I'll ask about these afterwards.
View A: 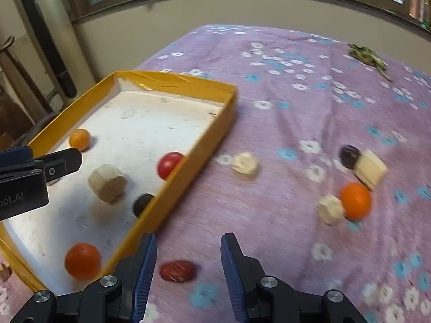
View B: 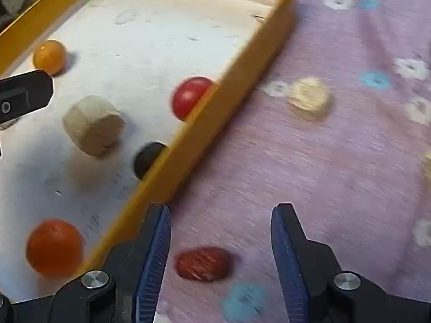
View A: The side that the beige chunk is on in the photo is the left.
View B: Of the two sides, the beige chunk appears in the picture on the left.
